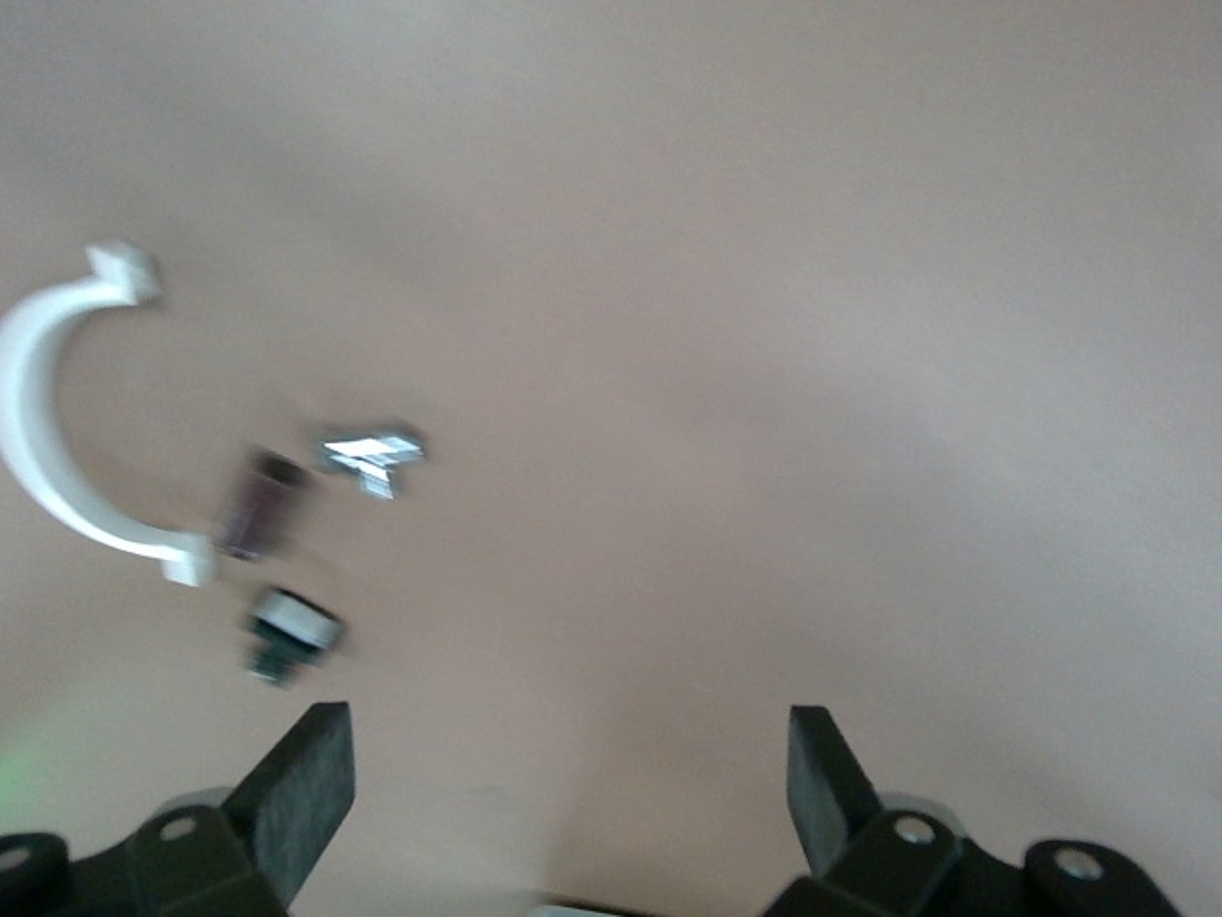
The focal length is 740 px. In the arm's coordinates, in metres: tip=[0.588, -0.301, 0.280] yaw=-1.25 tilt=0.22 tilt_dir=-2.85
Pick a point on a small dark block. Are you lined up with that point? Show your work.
Small dark block: at (256, 499)
Going straight down, the gripper lands at: (601, 425)
Error right in the image ≈ -0.201 m
Error up in the image ≈ -0.035 m
Image right, in the arm's axes = (cos(yaw), sin(yaw)) = (cos(-1.25), sin(-1.25)) = (0.315, -0.949)
Image up, in the arm's axes = (-sin(yaw), cos(yaw)) = (0.949, 0.315)
Move = error right × image right + error up × image up = -0.201 × (0.315, -0.949) + (-0.035) × (0.949, 0.315) = (-0.097, 0.180) m
Target = tip + move = (0.588, -0.301) + (-0.097, 0.180) = (0.491, -0.121) m
Length of the move = √((-0.097)² + 0.180²) = 0.204 m
Lined up (within 0.02 m)? 0.204 ≥ 0.02, so no
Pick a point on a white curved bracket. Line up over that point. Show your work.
White curved bracket: at (48, 449)
Going straight down, the gripper lands at: (601, 425)
Error right in the image ≈ -0.334 m
Error up in the image ≈ -0.008 m
Image right, in the arm's axes = (cos(yaw), sin(yaw)) = (cos(-1.25), sin(-1.25)) = (0.315, -0.949)
Image up, in the arm's axes = (-sin(yaw), cos(yaw)) = (0.949, 0.315)
Move = error right × image right + error up × image up = -0.334 × (0.315, -0.949) + (-0.008) × (0.949, 0.315) = (-0.113, 0.314) m
Target = tip + move = (0.588, -0.301) + (-0.113, 0.314) = (0.475, 0.013) m
Length of the move = √((-0.113)² + 0.314²) = 0.334 m
Lined up before the move (within 0.02 m)? 0.334 ≥ 0.02, so no
